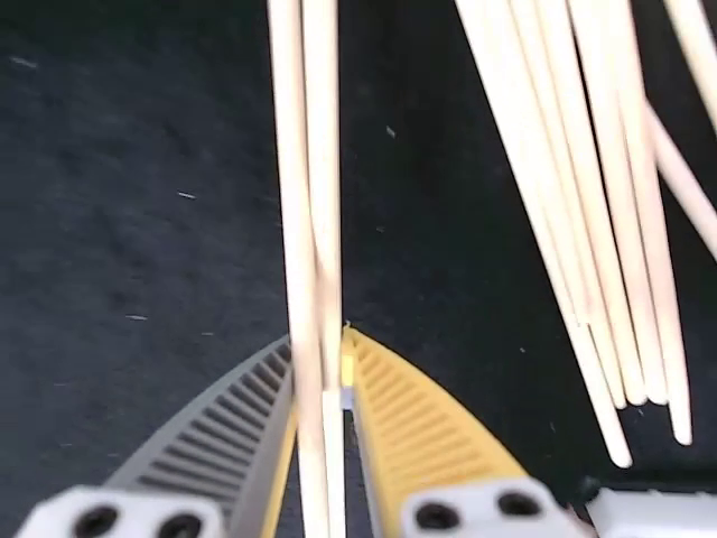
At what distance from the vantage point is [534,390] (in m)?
0.16

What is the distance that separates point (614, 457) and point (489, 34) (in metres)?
0.13

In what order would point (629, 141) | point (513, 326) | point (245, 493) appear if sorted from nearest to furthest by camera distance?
point (245, 493) → point (629, 141) → point (513, 326)

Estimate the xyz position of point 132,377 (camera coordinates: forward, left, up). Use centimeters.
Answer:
(17.0, 7.1, -3.8)

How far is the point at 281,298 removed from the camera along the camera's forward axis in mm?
155

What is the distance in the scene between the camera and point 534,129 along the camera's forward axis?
0.13 m

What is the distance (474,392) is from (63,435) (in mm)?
144

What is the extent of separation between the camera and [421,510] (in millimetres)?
75

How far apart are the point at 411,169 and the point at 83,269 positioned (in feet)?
0.34

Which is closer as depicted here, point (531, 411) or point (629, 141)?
point (629, 141)

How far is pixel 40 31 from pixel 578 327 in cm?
16.6

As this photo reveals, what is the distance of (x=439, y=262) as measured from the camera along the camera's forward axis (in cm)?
14.7

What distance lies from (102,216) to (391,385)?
0.10m

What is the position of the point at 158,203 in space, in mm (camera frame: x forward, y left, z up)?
(147, 54, 17)

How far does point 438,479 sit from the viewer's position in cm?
8.4

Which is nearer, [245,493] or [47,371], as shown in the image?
[245,493]

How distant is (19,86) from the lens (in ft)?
0.46

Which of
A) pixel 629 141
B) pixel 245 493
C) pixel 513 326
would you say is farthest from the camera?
pixel 513 326

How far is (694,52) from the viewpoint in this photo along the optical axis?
0.394 ft

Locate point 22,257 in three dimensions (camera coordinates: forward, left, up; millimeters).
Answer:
(158, 100, 2)

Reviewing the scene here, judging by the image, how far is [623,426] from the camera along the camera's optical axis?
16.1 centimetres

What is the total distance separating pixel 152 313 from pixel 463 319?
96mm

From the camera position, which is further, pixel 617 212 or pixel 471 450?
pixel 617 212
